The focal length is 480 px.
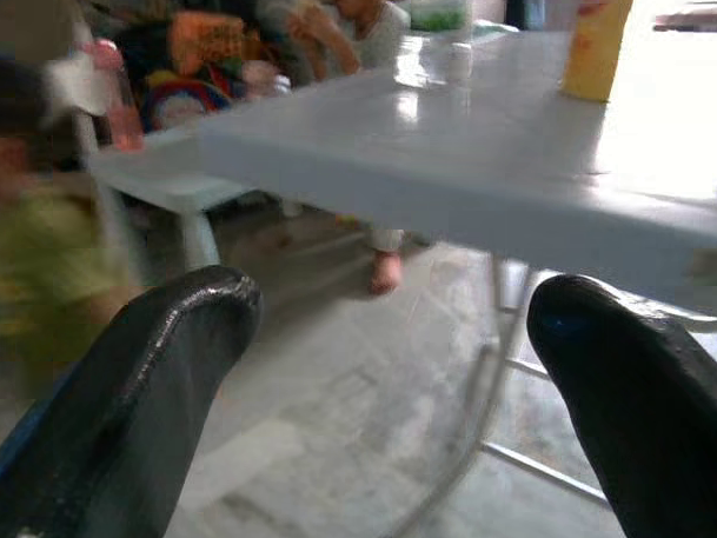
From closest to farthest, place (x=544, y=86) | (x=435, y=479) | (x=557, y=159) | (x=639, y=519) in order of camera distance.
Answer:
(x=639, y=519), (x=557, y=159), (x=544, y=86), (x=435, y=479)

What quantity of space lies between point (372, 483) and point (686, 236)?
894 millimetres

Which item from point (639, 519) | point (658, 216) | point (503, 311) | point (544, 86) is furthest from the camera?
point (503, 311)

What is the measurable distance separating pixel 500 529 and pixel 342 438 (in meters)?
0.373

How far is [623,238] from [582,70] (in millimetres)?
260

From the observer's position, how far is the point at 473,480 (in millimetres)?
978

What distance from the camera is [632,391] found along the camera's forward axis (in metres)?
0.072

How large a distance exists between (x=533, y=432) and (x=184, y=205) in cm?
91.0

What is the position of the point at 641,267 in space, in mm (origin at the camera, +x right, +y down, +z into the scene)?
(144, -1, 245)

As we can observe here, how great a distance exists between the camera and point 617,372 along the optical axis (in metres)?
0.076

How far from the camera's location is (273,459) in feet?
3.439

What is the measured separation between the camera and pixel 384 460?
1029 mm

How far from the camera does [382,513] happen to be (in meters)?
0.928

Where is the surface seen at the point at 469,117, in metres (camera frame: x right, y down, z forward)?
(0.091, -0.125, 0.394)

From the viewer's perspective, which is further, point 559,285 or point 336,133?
point 336,133

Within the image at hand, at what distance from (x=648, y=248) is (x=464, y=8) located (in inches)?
13.42

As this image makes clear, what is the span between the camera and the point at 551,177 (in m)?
0.277

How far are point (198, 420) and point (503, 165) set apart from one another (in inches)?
10.12

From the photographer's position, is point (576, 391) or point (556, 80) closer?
point (576, 391)

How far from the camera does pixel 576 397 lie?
89 millimetres

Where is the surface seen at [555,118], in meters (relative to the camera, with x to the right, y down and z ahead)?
(0.157, -0.120, 0.383)

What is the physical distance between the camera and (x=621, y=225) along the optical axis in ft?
0.797

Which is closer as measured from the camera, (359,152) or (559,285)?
(559,285)
